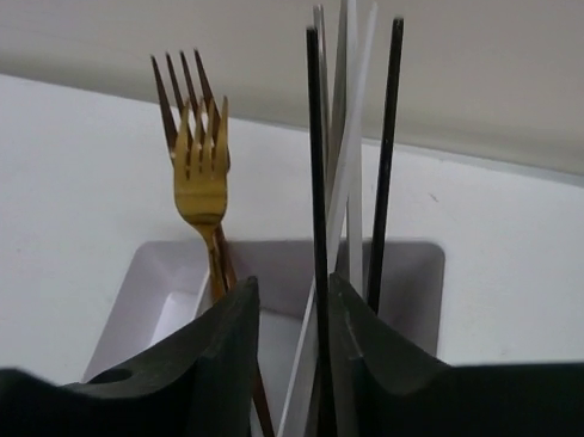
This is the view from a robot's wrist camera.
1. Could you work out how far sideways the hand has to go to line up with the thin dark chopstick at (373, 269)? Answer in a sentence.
To line the gripper up with the thin dark chopstick at (373, 269), it needs to move 0.031 metres right.
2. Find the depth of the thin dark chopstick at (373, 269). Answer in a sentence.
The distance from the camera to the thin dark chopstick at (373, 269) comes out to 0.191 metres.
